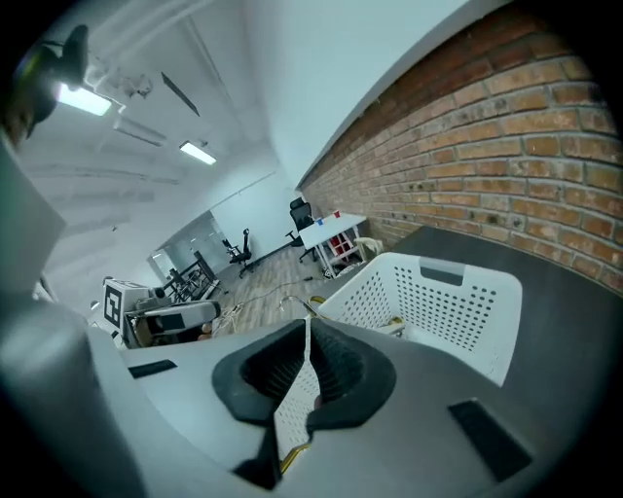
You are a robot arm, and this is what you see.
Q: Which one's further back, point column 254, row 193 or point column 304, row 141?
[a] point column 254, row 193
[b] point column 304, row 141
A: [a] point column 254, row 193
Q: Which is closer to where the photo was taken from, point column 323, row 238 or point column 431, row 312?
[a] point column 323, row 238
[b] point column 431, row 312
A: [b] point column 431, row 312
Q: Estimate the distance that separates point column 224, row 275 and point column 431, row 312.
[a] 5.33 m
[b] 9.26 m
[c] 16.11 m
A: [a] 5.33 m
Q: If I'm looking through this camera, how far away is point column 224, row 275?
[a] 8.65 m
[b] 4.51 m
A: [b] 4.51 m
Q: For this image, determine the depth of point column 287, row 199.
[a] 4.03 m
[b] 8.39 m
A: [a] 4.03 m
